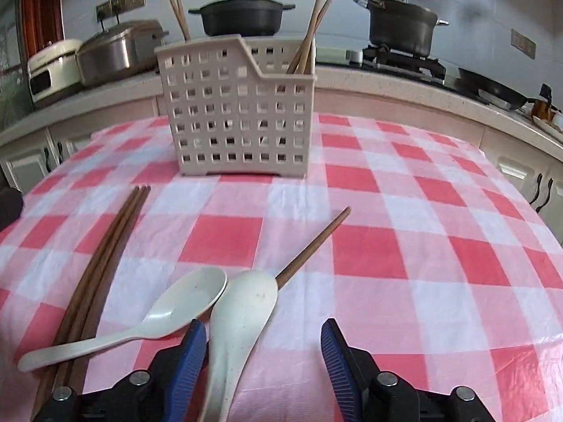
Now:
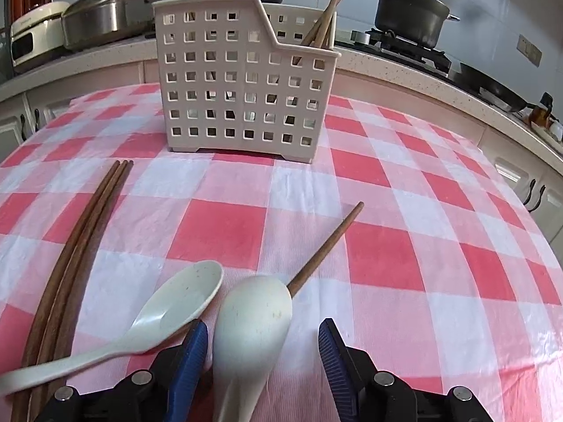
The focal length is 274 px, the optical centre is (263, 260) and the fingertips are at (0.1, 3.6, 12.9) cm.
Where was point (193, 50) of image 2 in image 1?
[192, 87]
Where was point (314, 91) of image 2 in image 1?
[298, 113]
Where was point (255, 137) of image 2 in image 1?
[254, 159]
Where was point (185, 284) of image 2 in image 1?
[192, 284]
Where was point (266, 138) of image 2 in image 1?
[263, 158]
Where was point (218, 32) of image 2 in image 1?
[211, 70]
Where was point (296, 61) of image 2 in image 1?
[280, 88]
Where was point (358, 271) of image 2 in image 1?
[342, 265]
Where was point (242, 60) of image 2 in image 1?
[234, 93]
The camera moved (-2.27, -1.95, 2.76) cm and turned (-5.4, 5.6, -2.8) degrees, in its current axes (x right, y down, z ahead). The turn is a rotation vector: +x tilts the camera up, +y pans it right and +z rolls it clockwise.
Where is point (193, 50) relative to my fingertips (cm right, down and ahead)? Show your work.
Match in image 1: (192, 87)
Lens distortion: too large to triangulate
Estimated depth ~ 16.3 cm
Right of the camera ~ -5.5 cm
Down from the camera ~ -16.5 cm
Offset = (right, down, depth) - fingertips = (-5.5, -16.5, 16.3) - (0.1, 3.6, 12.9) = (-5.6, -20.1, 3.4) cm
Would closing now pinch that exact spot? no
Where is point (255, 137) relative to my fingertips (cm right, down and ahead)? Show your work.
Match in image 1: (254, 159)
Lens distortion: small
With the camera's turn undone = (254, 159) rotated by (5.4, -5.6, 2.8) degrees = (232, 127)
Disparity in x = 232 - 255 = -23 px
Pixels from centre = 232 - 263 = -31 px
Depth = (focal length * move right - pixels from centre * move ahead) / disparity = (274 * (-2.27) - (-31) * 2.76) / (-23) = (-621.98 - (-85.56)) / (-23) = -536.42 / (-23) = 23.3 cm
Right of the camera ~ -0.7 cm
Down from the camera ~ -11.2 cm
Offset = (right, down, depth) - fingertips = (-0.7, -11.2, 23.3) - (0.1, 3.6, 12.9) = (-0.8, -14.8, 10.4) cm
Would closing now pinch that exact spot? no
